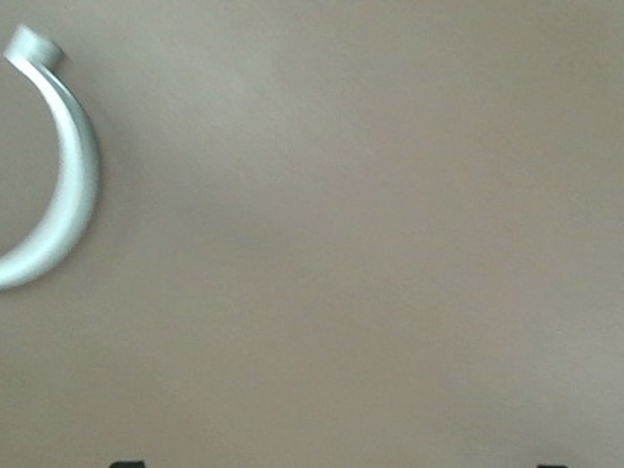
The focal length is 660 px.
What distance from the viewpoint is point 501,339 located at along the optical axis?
0.424 metres

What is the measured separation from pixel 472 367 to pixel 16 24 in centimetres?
39.1

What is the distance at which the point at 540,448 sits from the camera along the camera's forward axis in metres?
0.418

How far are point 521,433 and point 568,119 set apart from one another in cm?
21.1

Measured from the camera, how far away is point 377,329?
1.432 ft

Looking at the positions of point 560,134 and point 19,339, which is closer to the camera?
point 560,134

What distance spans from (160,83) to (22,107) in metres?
0.098

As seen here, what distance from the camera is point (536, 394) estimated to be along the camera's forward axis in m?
0.420

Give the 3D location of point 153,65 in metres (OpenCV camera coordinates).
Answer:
(-0.107, -0.115, 0.465)

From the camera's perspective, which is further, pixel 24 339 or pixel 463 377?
pixel 24 339

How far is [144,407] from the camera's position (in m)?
0.457

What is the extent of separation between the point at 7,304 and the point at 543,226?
0.369 metres

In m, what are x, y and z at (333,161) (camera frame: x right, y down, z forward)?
(0.015, -0.048, 0.445)

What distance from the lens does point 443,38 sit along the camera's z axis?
437mm

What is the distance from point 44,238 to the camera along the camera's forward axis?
1.478ft

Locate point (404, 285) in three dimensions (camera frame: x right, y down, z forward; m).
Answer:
(0.062, 0.035, 0.435)

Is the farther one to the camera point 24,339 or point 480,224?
point 24,339

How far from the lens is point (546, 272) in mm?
422

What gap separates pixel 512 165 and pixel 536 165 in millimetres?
16

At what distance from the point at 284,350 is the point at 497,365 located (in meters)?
0.143

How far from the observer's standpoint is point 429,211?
0.434 m
